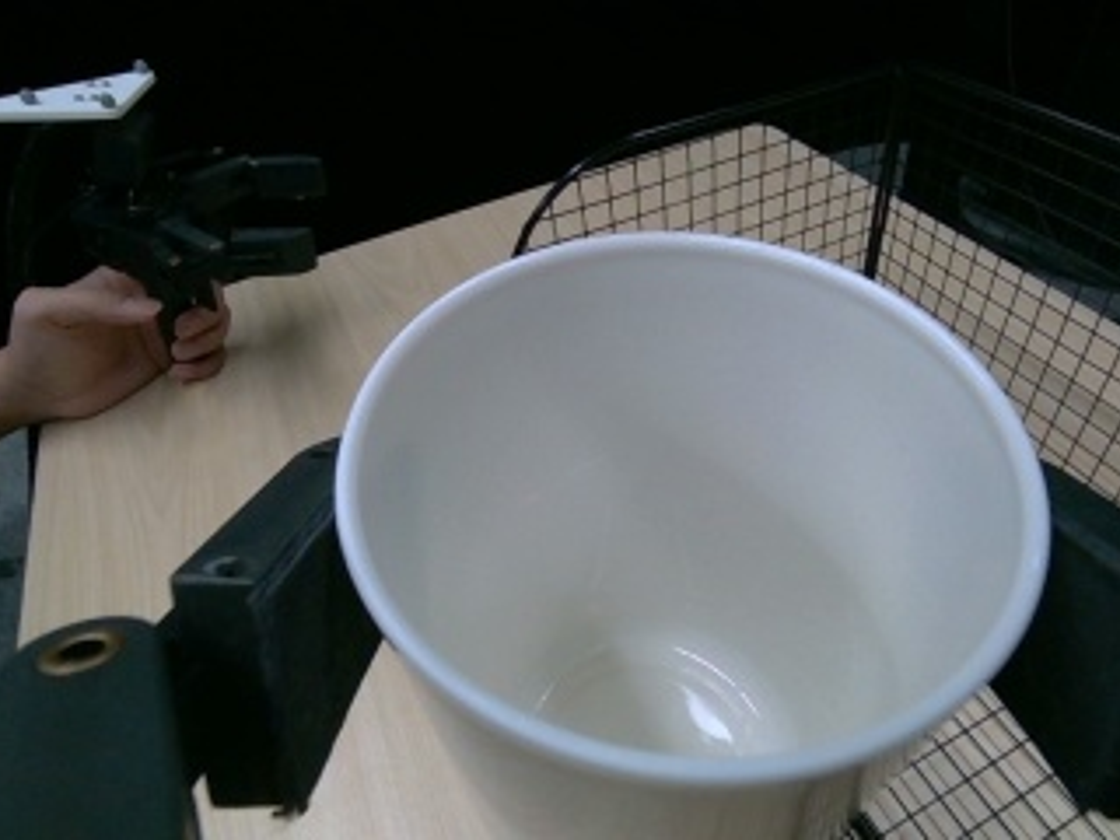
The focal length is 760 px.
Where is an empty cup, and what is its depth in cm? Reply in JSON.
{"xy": [687, 526], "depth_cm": 11.9}
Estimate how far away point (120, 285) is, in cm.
42.8
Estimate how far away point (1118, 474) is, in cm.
35.8
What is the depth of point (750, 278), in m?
0.085
